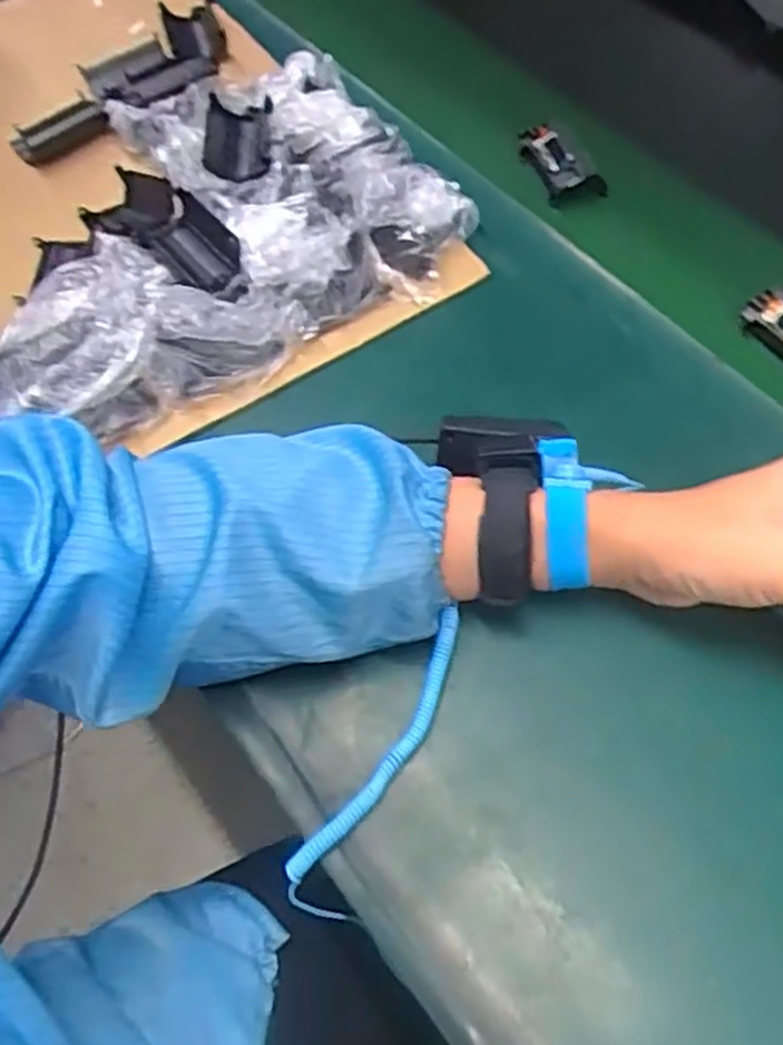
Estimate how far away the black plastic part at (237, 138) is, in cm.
58.6
